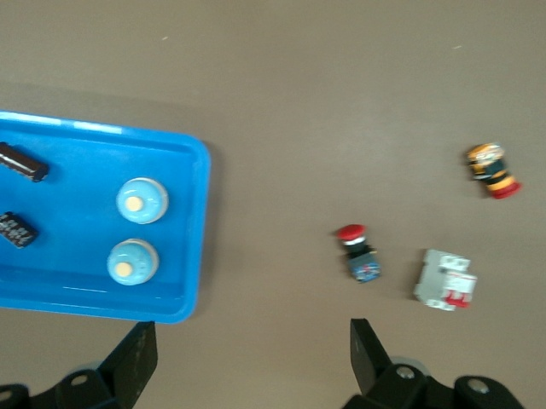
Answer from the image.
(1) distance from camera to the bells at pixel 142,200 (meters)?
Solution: 0.421 m
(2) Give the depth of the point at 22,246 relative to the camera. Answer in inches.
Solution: 17.4 in
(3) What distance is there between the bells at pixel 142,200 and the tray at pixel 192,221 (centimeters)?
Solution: 6.8 cm
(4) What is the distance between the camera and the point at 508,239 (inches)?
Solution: 19.5 in
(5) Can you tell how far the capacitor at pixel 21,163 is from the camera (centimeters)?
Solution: 42.6 cm
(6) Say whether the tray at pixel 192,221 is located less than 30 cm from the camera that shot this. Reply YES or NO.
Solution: NO
